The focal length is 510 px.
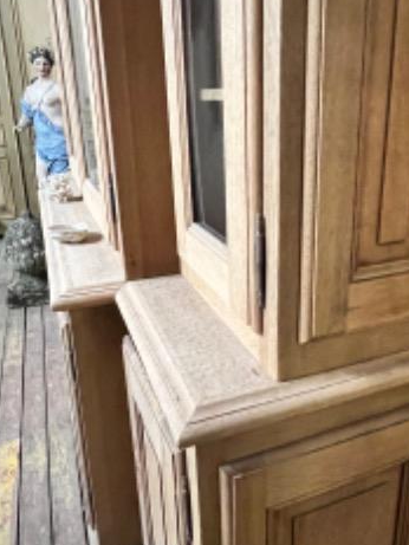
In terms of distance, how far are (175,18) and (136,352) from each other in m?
0.59

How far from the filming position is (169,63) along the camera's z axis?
842mm

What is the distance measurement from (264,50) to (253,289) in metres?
0.30

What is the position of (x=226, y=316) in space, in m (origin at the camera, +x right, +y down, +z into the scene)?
(0.04, 0.07, 0.83)

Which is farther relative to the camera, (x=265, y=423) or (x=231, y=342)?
(x=231, y=342)

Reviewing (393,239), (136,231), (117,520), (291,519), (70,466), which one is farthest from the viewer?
(70,466)

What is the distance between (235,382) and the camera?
2.30 feet

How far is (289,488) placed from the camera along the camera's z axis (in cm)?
75

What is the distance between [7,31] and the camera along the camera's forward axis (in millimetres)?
4143

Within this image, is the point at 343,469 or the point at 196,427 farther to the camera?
the point at 343,469

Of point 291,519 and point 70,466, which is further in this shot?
point 70,466

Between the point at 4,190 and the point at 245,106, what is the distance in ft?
14.3

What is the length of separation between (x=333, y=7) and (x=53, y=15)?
50.1 inches

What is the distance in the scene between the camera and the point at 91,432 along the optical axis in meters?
1.22

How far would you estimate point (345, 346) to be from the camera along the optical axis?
0.71 meters

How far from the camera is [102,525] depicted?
1.35m

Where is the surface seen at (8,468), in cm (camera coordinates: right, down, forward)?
(-67, 68, 186)

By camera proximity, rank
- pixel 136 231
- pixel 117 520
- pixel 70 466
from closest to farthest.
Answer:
pixel 136 231 < pixel 117 520 < pixel 70 466

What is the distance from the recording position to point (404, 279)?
69cm

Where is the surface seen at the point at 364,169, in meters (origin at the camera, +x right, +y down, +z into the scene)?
(0.20, -0.13, 0.61)

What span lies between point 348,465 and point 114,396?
61 centimetres

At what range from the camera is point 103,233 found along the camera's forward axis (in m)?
1.31

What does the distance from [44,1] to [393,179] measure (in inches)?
172
